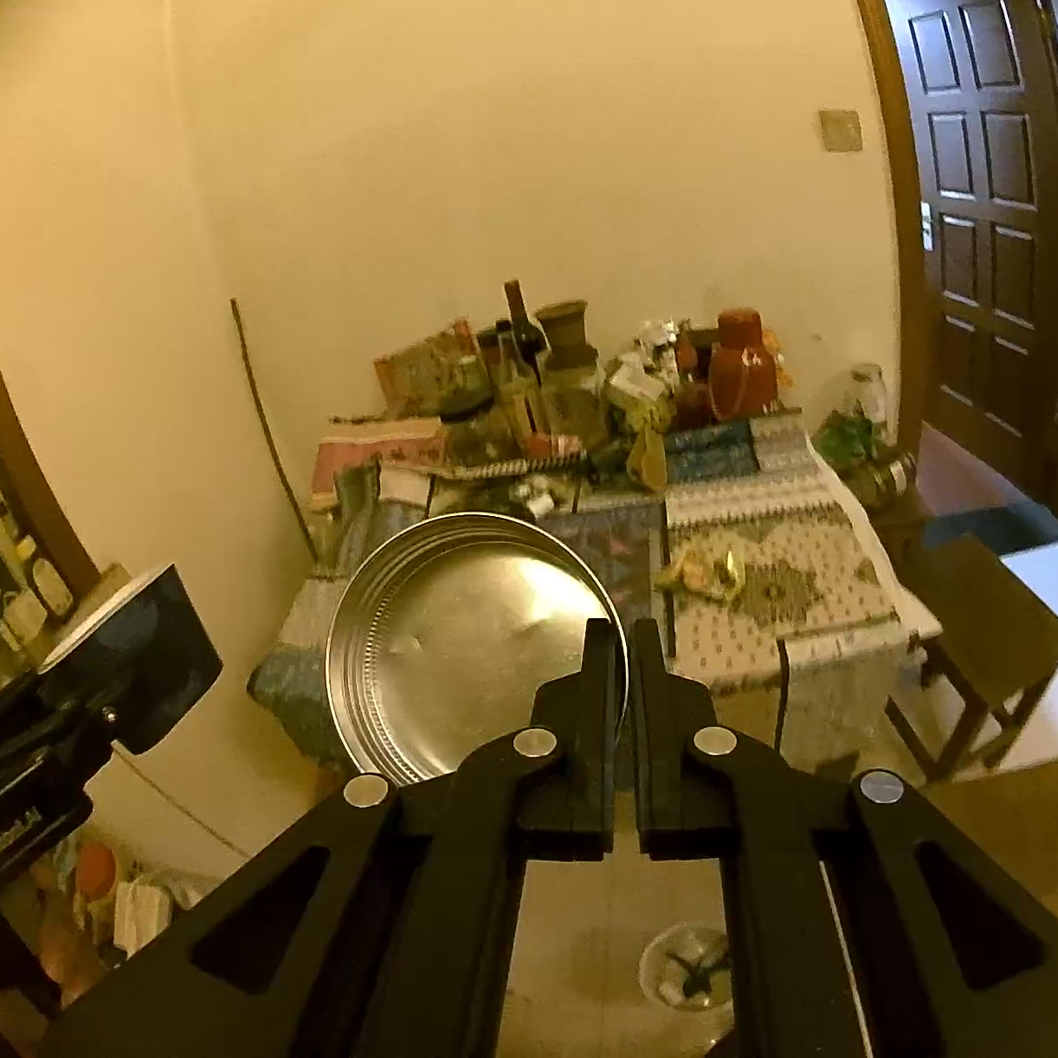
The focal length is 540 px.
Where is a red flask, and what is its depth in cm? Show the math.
Pixel: (738, 366)
Edge pixels: (709, 365), (777, 363)
Span in the image = √((777 − 709)² + (365 − 363)²) = 68 px
True span ≈ 10.0 cm
Distance = focal length × true span / span in the image = 540 × 10.0 / 68 = 79.4 cm
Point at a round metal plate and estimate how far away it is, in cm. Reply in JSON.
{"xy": [462, 661], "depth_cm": 13.0}
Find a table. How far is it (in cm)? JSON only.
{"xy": [764, 557], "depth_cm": 57.5}
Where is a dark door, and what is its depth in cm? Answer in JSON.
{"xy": [989, 219], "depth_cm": 130.7}
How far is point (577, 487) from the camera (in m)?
0.79
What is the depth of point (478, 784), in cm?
6.8
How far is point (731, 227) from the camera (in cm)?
92.0
